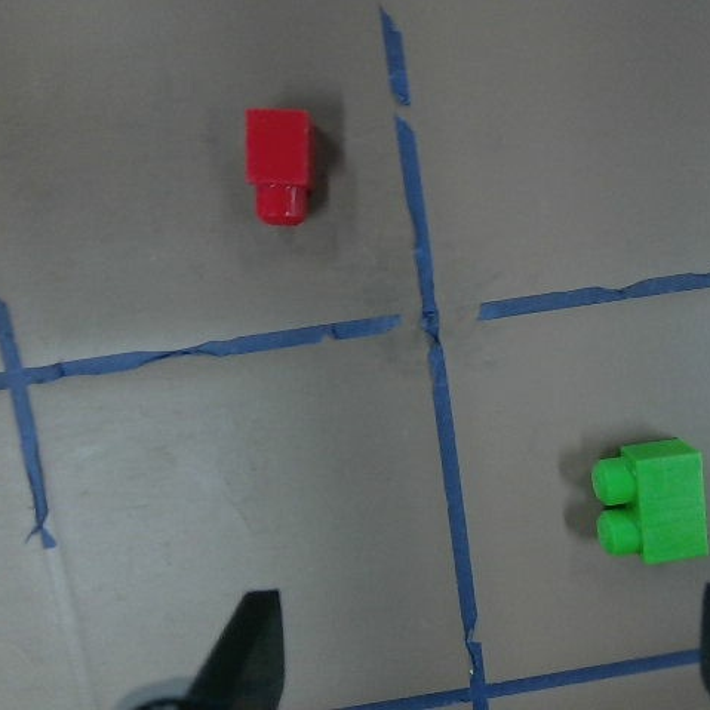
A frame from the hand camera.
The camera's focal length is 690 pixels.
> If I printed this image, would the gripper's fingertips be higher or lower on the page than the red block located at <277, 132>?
Lower
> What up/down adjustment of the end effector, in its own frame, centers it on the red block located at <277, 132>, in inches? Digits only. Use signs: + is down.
-5.8
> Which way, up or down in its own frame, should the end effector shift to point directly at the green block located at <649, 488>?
down
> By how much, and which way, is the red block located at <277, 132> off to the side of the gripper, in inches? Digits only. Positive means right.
-3.7
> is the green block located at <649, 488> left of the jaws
No
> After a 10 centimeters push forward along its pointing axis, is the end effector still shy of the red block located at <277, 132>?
Yes
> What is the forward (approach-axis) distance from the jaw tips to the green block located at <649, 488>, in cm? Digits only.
22.4
